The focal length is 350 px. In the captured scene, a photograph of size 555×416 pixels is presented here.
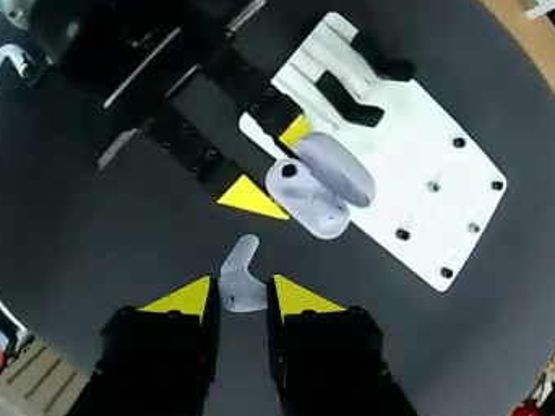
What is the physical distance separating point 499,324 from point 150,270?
44.7 cm

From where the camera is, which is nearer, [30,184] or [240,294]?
[240,294]

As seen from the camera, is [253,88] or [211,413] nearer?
[253,88]

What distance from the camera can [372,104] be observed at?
322 millimetres

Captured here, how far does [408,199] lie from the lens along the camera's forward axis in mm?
338

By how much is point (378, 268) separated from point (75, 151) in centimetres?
32.9

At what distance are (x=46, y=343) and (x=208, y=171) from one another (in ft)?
1.045

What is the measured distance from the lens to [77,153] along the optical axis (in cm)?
29.3

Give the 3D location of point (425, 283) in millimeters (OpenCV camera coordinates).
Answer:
(167, 89, 357)

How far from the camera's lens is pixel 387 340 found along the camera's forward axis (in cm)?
35.9

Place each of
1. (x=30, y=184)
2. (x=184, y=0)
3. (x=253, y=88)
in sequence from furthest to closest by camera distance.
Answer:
(x=30, y=184) → (x=253, y=88) → (x=184, y=0)

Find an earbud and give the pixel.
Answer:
[239, 270]

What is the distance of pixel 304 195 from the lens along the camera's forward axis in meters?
0.170

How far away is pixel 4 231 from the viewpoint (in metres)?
0.288

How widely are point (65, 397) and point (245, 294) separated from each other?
1.925 ft

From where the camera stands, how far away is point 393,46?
1.077 ft

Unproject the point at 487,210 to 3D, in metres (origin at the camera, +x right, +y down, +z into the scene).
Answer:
(0.250, 0.012, 0.355)

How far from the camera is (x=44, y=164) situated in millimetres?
289
